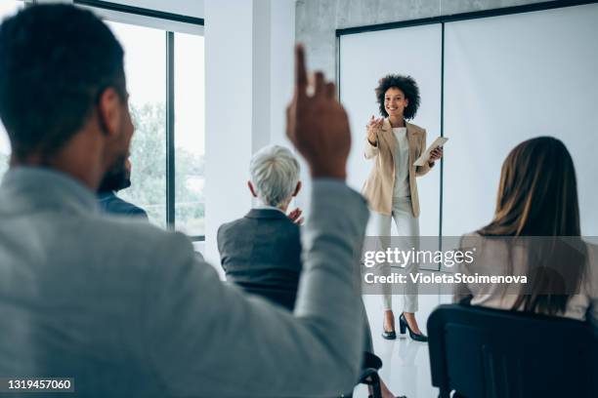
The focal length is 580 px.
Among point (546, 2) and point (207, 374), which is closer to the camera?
point (207, 374)

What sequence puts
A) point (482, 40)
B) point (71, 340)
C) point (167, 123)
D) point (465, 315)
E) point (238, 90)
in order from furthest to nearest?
point (167, 123), point (482, 40), point (238, 90), point (465, 315), point (71, 340)

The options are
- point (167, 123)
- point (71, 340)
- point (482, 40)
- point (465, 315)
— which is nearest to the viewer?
point (71, 340)

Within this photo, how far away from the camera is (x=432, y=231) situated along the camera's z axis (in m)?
5.11

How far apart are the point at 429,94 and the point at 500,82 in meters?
0.63

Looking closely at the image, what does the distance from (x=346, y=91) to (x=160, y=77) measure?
6.06ft

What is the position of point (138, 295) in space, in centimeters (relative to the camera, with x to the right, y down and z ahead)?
(-12, 7, 44)

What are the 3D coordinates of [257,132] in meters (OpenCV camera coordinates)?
(-0.28, -0.46, 3.94)

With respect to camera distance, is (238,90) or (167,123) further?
(167,123)

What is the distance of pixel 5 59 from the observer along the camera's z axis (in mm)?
516

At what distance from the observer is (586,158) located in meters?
4.27

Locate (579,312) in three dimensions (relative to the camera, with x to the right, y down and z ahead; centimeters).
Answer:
(74, 30, 153)

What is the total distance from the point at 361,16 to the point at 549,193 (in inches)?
170

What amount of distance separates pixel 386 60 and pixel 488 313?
171 inches

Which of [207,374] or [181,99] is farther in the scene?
[181,99]

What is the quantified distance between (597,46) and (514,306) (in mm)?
3387

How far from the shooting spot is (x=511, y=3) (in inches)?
181

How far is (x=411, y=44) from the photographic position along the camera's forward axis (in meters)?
5.20

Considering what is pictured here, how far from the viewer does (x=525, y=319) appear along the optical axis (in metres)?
1.33

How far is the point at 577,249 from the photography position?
160 centimetres

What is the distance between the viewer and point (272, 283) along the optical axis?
1738 mm

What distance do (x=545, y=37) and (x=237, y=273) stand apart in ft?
12.1

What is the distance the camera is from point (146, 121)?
5691mm
